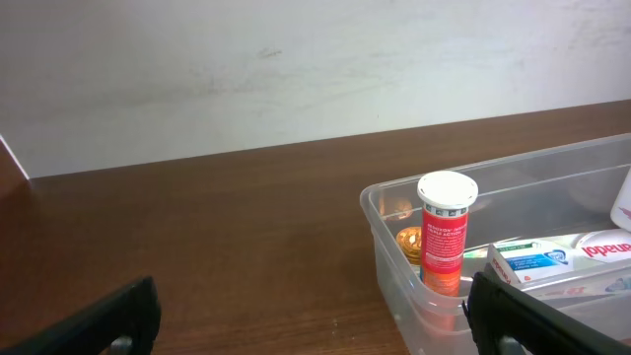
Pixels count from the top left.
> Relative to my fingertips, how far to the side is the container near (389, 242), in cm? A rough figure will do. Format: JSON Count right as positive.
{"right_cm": 5}
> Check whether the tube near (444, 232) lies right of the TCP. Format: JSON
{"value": true}
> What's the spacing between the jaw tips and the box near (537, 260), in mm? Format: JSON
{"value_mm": 270}
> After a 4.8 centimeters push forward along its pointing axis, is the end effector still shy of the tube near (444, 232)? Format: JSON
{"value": true}
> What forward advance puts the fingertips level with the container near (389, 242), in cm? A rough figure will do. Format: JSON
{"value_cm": 11}
